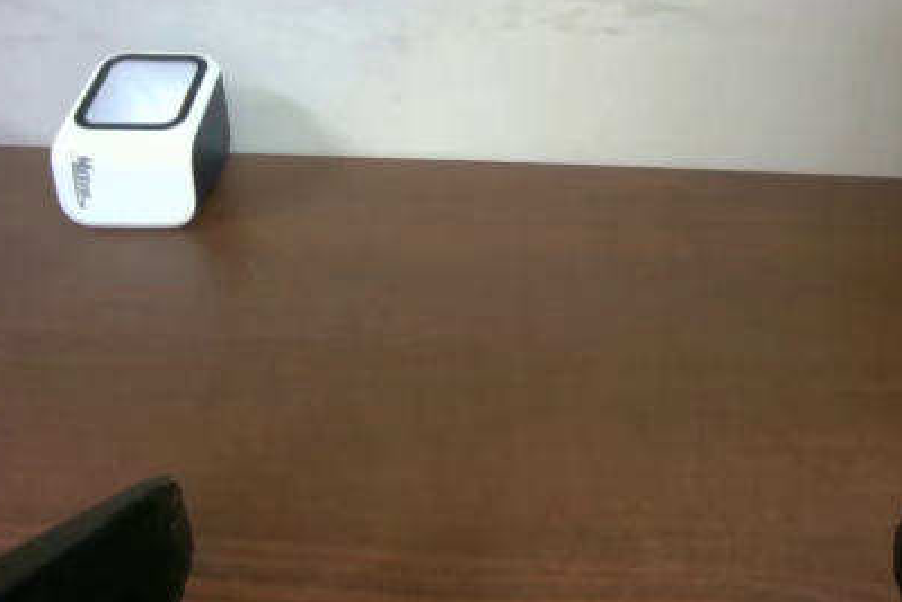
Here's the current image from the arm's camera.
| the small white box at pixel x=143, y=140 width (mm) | 114 |
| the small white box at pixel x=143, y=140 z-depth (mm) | 476 |
